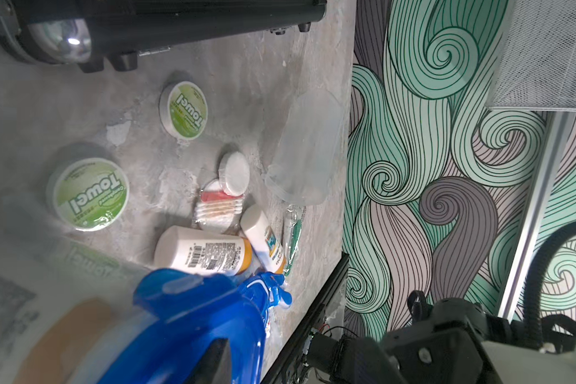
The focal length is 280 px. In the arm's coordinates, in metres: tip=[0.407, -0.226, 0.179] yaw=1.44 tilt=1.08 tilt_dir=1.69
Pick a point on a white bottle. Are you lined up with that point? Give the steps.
White bottle: at (256, 227)
Spot straight below the gripper: (52, 242)
Error right in the image ≈ 0.189 m
Error up in the image ≈ -0.055 m (as if seen from straight overhead; perspective puts the point's pixel above the landing spot)
Image right, in the arm's axes = (cos(yaw), sin(yaw)) = (cos(1.44), sin(1.44)) = (0.130, 0.991)
Image up, in the arm's axes = (-sin(yaw), cos(yaw)) = (-0.991, 0.130)
Move = error right * image right + error up * image up = 0.189 * (0.130, 0.991) + (-0.055) * (-0.991, 0.130) = (0.079, 0.180) m
Target = tip + move = (0.407, -0.226) + (0.079, 0.180) = (0.486, -0.046) m
Distance to move = sqrt(0.079^2 + 0.180^2) = 0.197 m
Lined up (within 0.02 m)? 0.197 >= 0.02, so no
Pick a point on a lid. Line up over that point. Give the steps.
Lid: at (234, 166)
Spot straight below the gripper: (52, 242)
Error right in the image ≈ 0.162 m
Error up in the image ≈ 0.018 m
Image right, in the arm's axes = (cos(yaw), sin(yaw)) = (cos(1.44), sin(1.44)) = (0.130, 0.991)
Image up, in the arm's axes = (-sin(yaw), cos(yaw)) = (-0.991, 0.130)
Move = error right * image right + error up * image up = 0.162 * (0.130, 0.991) + 0.018 * (-0.991, 0.130) = (0.003, 0.163) m
Target = tip + move = (0.407, -0.226) + (0.003, 0.163) = (0.410, -0.063) m
Distance to move = sqrt(0.003^2 + 0.163^2) = 0.163 m
Lined up before moving (within 0.02 m)? 0.163 >= 0.02, so no
